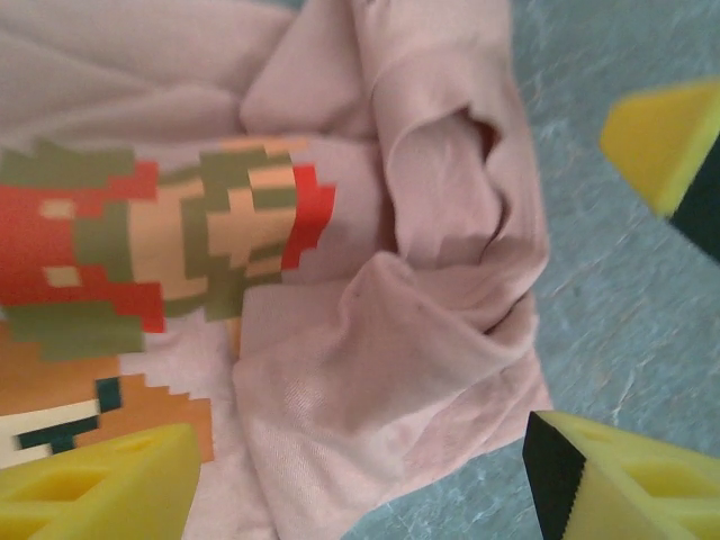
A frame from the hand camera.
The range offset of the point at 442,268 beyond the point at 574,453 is 4.8 inches.
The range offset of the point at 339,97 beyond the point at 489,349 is 2.0 inches.
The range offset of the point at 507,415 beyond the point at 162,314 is 4.0 inches.
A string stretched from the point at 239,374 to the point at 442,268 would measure 3.8 inches.
